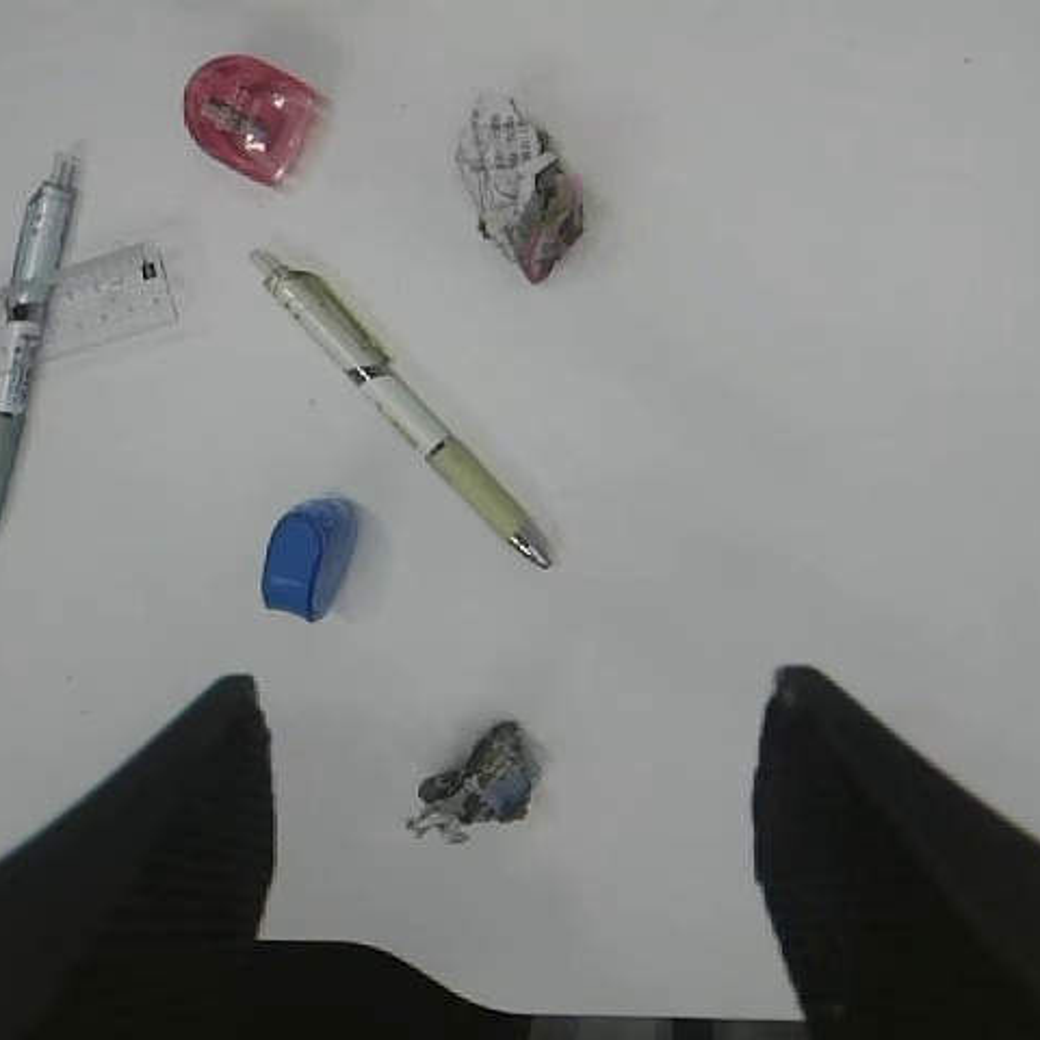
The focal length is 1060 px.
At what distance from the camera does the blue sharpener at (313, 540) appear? approximately 0.339 m
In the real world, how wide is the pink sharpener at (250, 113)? approximately 0.041 m
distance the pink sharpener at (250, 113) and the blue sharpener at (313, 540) approximately 0.146 m
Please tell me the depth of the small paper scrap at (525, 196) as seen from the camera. approximately 0.350 m
